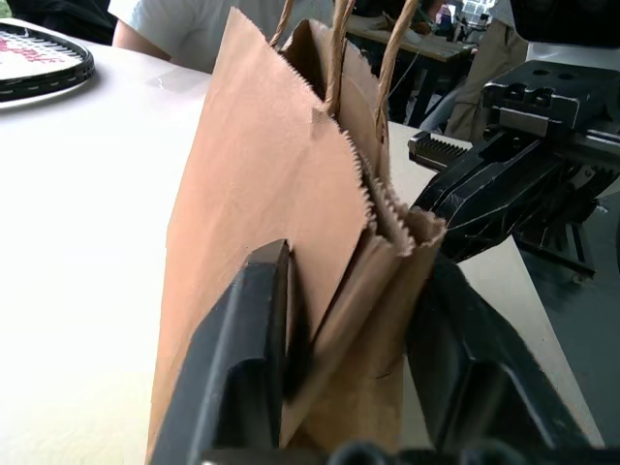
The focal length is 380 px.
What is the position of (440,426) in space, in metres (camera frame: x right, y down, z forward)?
(0.023, 0.034, 0.066)

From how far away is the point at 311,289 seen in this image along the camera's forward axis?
3.39 inches

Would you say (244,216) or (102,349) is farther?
(102,349)

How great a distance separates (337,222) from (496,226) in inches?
2.80

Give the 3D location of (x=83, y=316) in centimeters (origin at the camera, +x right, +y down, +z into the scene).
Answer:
(-11.7, 4.3, 19.3)

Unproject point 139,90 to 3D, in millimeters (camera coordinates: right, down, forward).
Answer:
(-200, -169, 440)

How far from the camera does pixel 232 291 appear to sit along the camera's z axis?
0.068 m

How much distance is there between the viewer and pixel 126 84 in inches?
17.48

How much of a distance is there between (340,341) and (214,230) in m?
0.077

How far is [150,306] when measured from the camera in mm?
206

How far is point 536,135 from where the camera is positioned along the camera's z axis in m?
0.132

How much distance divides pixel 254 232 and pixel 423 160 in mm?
116

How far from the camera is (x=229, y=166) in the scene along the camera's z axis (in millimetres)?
135

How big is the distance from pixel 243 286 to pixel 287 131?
0.052 metres

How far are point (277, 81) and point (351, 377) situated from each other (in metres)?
0.088

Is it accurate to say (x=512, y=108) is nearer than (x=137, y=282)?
Yes

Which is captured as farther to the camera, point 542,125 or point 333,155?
point 542,125

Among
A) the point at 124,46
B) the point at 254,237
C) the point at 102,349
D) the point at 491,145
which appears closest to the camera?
the point at 254,237

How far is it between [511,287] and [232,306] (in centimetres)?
25.0

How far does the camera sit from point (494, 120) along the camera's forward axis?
0.144 m

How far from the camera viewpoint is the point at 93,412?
0.519ft

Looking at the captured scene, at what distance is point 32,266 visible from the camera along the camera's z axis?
20.9cm

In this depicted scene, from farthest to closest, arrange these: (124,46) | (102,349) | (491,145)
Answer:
(124,46) > (102,349) > (491,145)
